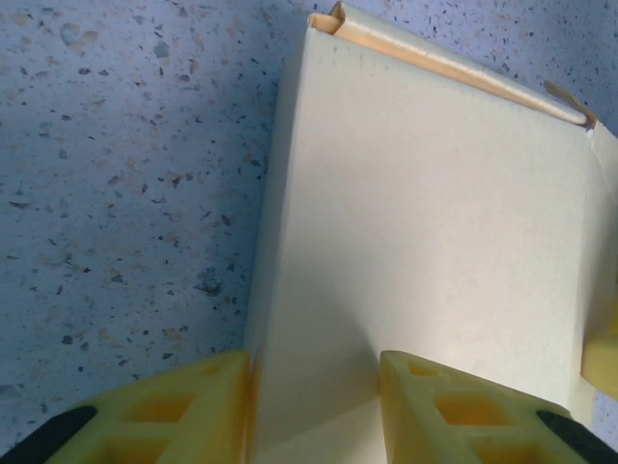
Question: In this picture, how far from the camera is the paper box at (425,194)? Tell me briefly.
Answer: Looks like 10.2 cm.

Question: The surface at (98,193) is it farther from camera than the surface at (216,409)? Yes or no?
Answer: yes

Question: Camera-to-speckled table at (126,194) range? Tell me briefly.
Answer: Estimated at 10.7 cm.

